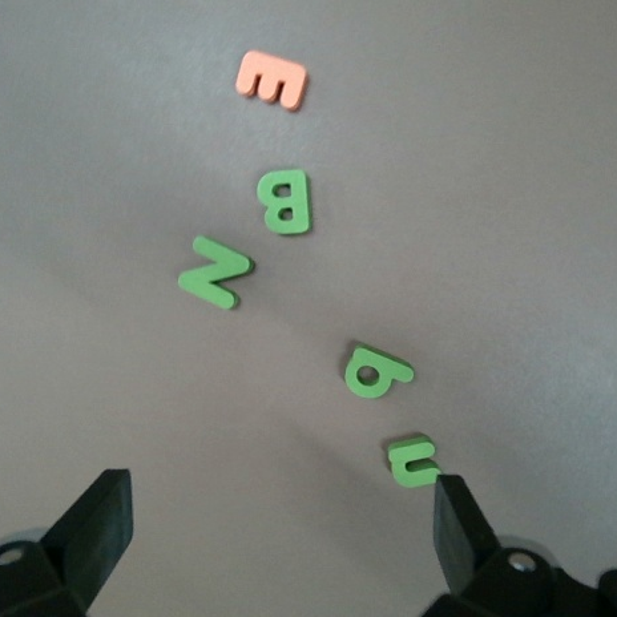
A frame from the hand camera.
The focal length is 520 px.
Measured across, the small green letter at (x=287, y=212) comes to 2.2cm.
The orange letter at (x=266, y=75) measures 2.1cm across.
